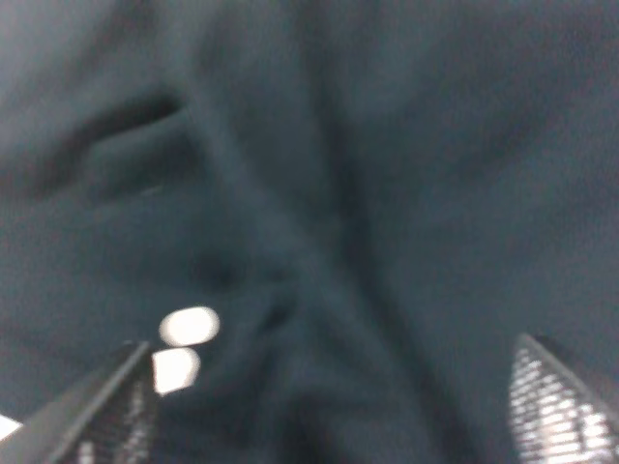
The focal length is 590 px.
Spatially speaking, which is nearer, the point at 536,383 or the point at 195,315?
the point at 536,383

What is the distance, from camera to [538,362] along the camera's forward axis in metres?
0.113

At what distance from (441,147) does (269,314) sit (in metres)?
0.092

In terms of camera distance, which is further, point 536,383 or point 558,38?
point 558,38

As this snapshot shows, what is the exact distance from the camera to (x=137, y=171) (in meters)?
0.239

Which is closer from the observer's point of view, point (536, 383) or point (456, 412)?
point (536, 383)

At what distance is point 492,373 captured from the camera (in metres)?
0.218

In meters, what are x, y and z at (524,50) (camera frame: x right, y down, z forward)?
(0.077, -0.066, 0.216)

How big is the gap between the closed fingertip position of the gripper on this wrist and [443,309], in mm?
111

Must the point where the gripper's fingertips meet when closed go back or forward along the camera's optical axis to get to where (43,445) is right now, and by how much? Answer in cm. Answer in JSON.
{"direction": "back", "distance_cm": 3.6}

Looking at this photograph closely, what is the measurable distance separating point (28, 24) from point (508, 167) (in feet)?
0.652

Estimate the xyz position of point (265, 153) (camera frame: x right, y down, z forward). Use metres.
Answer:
(-0.018, -0.031, 0.231)

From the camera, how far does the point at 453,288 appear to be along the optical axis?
0.220 metres

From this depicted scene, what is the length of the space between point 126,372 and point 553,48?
18.6cm

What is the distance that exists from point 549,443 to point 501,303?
11.3cm

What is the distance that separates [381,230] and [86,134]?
0.409 feet

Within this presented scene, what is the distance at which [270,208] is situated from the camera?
22.9 cm

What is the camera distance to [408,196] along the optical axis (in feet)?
0.735

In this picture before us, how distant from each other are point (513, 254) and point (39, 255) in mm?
188

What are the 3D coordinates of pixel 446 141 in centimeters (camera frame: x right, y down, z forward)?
(5.0, -3.4, 22.1)

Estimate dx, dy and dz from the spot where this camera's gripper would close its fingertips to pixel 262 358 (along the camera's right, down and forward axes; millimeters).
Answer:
(-21, 19, 108)

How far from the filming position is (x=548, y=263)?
216 millimetres

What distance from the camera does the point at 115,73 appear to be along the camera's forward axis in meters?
0.240

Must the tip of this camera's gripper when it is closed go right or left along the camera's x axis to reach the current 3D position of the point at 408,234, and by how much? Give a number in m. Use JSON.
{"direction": "right", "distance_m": 0.034}

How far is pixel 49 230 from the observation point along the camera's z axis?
0.798 ft
